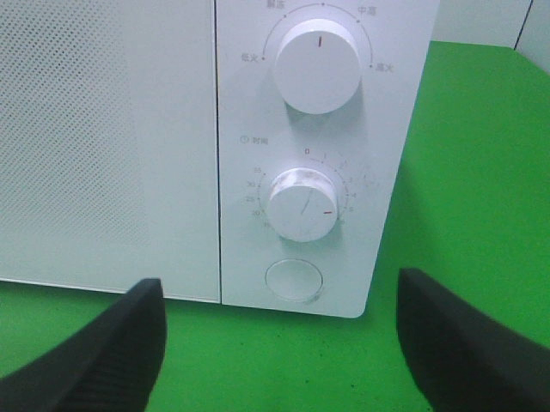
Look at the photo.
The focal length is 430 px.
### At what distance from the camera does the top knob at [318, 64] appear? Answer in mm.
~179 millimetres

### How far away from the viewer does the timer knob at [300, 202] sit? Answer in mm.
~216 millimetres

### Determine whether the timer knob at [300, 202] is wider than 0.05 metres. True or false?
false

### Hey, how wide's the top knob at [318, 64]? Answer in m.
~0.035 metres

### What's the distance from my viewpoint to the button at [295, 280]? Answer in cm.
~26.7 centimetres

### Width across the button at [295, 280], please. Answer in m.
~0.035 metres

